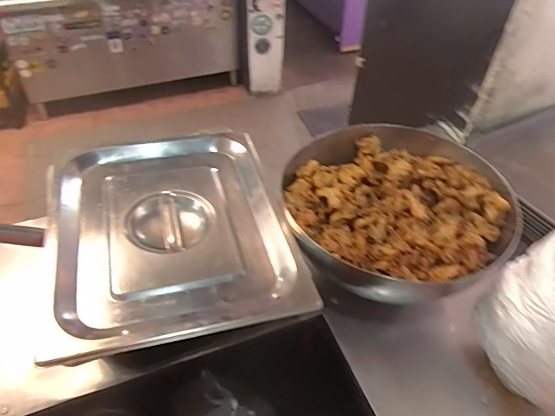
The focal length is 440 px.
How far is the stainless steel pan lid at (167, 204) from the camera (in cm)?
51.7
